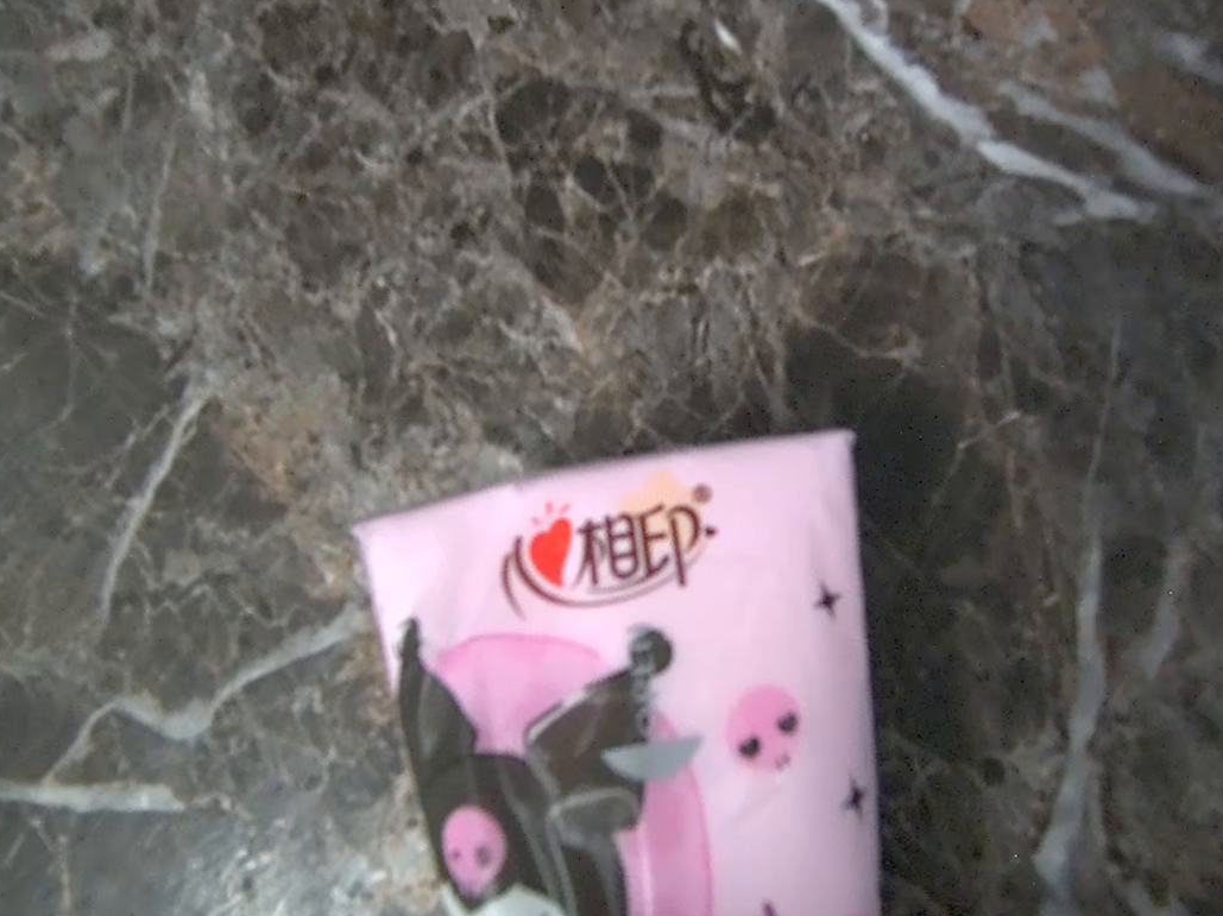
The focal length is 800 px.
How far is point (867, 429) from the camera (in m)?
0.115
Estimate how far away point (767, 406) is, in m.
0.117
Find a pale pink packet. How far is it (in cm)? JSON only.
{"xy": [619, 612], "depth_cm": 7.3}
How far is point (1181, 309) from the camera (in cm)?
11.4
